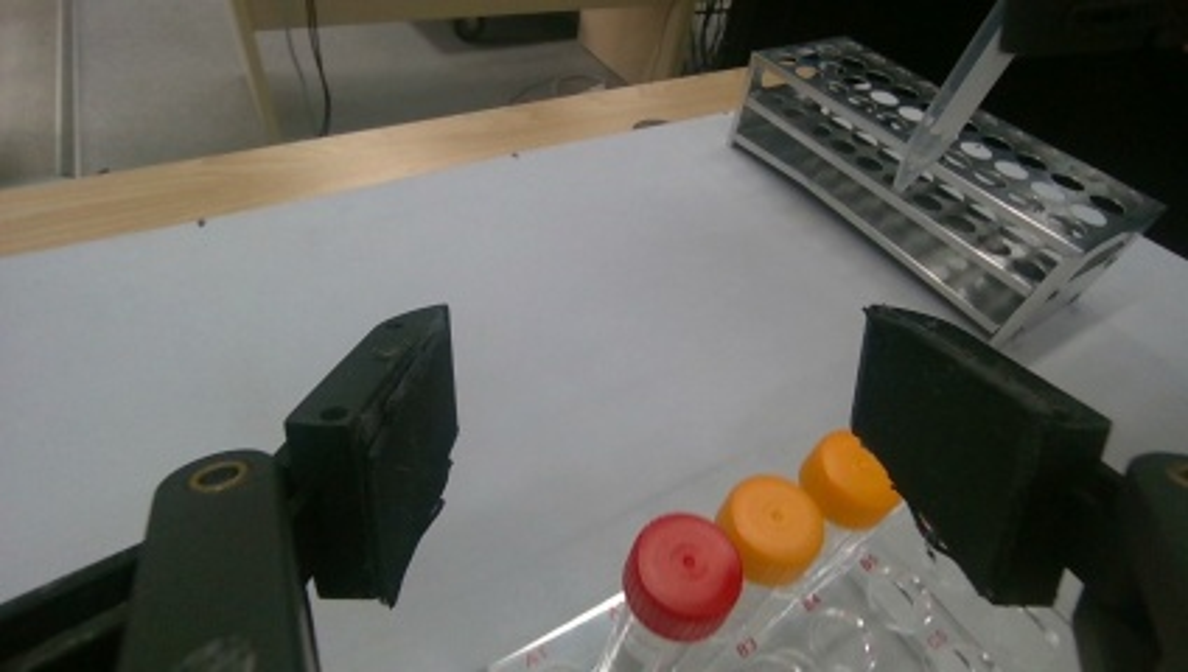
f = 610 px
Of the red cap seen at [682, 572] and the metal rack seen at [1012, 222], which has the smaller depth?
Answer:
The red cap is closest.
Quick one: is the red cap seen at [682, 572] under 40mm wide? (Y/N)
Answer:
Y
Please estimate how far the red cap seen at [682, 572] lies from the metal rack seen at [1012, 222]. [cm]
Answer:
The distance is about 31.5cm.
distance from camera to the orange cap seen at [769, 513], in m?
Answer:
It's 0.125m away.
